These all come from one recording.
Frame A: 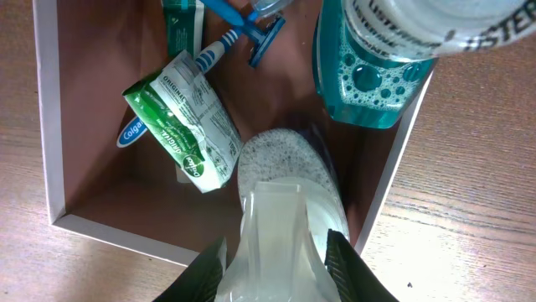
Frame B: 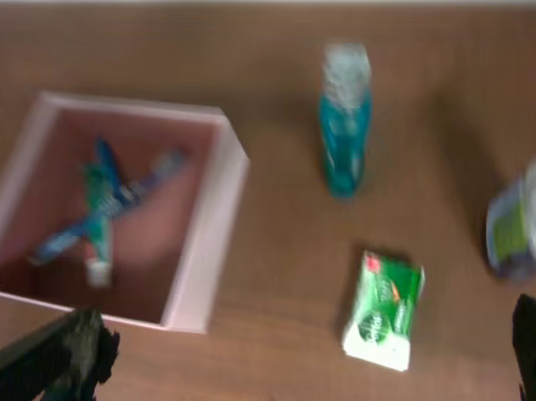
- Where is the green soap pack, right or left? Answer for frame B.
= right
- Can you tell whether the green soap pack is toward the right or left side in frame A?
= left
